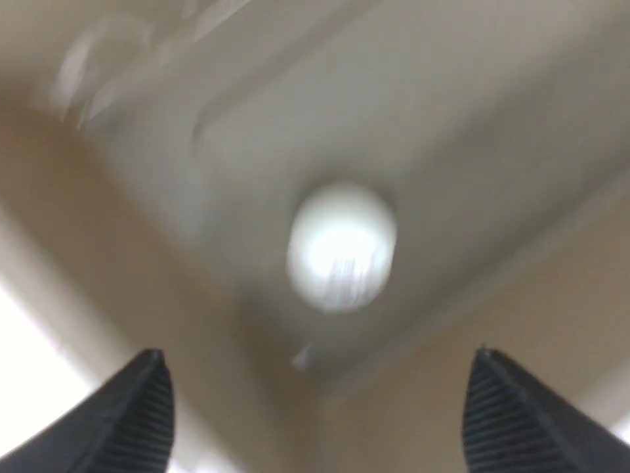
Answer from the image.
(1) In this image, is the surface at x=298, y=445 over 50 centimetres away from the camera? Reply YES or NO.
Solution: NO
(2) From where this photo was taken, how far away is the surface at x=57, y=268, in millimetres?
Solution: About 155 millimetres
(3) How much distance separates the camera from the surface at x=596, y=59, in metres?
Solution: About 0.246 metres
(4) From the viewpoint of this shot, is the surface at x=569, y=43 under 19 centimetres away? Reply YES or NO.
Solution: NO
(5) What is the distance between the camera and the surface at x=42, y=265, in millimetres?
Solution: About 152 millimetres
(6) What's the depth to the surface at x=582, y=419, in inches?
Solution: About 3.5 inches
